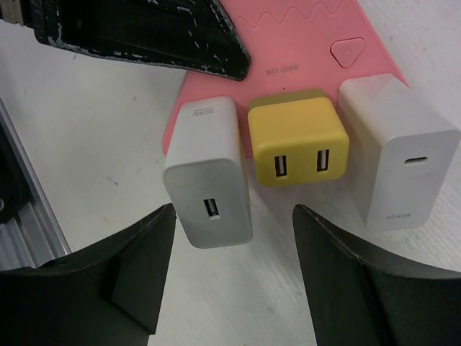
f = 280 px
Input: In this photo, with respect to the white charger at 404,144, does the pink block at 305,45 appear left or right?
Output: left
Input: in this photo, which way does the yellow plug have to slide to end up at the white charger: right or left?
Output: right
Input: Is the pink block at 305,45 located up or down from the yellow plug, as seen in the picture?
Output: up
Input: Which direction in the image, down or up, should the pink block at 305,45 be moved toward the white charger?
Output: down
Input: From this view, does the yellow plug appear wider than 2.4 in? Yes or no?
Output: no
